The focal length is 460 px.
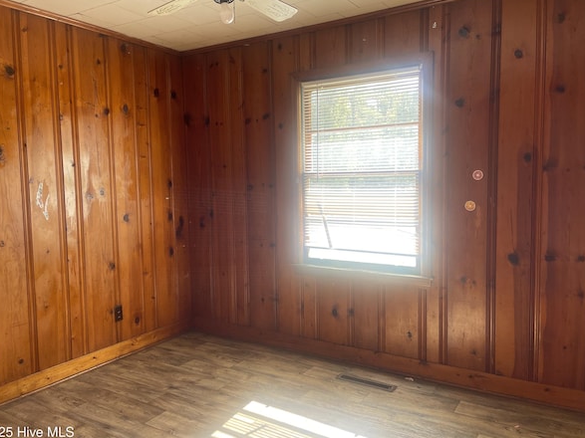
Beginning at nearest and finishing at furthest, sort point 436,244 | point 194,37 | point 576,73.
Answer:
point 576,73
point 436,244
point 194,37

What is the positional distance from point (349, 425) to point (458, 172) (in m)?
1.76

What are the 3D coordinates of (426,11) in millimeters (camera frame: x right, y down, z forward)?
(913, -1421, 3125)

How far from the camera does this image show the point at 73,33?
3373mm

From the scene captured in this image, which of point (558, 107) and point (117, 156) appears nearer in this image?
point (558, 107)

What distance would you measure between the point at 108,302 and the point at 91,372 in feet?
1.77

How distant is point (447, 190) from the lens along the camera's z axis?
3133 millimetres

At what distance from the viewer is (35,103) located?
3.15m

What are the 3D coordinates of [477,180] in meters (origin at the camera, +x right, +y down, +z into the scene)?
(1.23, -0.25, 3.04)

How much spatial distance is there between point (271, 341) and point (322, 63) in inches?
92.8

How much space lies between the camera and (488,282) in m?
3.05

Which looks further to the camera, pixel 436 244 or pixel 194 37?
pixel 194 37

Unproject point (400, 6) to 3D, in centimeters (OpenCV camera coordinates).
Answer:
(74, -147, 315)

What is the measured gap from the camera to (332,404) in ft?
9.69

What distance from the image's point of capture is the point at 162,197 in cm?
414

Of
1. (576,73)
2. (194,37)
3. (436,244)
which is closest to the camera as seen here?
(576,73)

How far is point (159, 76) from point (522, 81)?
292 centimetres

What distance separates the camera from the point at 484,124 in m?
2.99

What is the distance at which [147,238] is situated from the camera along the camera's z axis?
4013mm

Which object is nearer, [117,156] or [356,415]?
[356,415]

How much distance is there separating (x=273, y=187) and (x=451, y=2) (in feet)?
6.22

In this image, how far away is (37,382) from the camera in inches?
126

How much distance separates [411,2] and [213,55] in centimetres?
181
